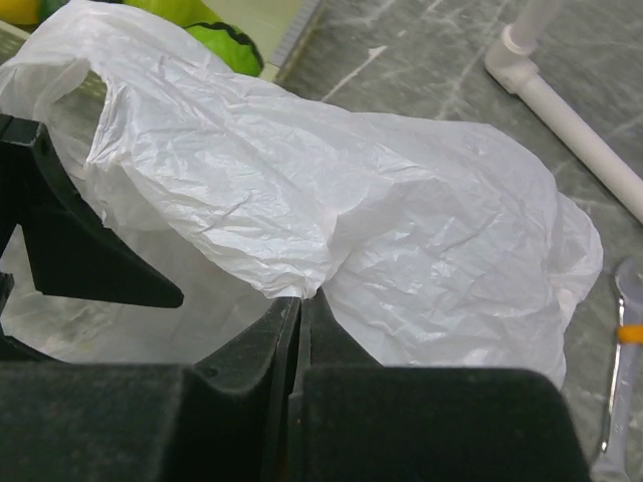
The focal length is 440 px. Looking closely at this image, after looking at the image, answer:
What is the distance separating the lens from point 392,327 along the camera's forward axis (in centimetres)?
15.7

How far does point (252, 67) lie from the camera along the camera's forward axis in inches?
13.41

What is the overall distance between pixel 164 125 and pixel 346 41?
327mm

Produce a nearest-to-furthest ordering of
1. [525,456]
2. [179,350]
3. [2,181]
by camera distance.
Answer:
1. [525,456]
2. [2,181]
3. [179,350]

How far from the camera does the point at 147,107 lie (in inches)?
6.50

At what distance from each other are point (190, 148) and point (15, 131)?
3.21 inches

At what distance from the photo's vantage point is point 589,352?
38.7 cm

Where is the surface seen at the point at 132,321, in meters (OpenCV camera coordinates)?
(-0.153, 0.065, 0.350)

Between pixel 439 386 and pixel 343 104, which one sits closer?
pixel 439 386

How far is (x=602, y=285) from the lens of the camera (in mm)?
403

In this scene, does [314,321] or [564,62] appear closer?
[314,321]

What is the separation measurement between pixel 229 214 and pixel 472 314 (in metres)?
0.096

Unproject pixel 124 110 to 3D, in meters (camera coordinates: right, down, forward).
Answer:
(-0.075, -0.049, 0.164)

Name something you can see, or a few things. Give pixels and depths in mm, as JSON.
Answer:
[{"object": "orange grip", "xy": [634, 336], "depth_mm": 375}]

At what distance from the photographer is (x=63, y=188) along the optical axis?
0.653 feet

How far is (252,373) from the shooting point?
76mm

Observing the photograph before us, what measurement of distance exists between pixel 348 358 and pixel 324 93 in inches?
14.77

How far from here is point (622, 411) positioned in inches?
14.76
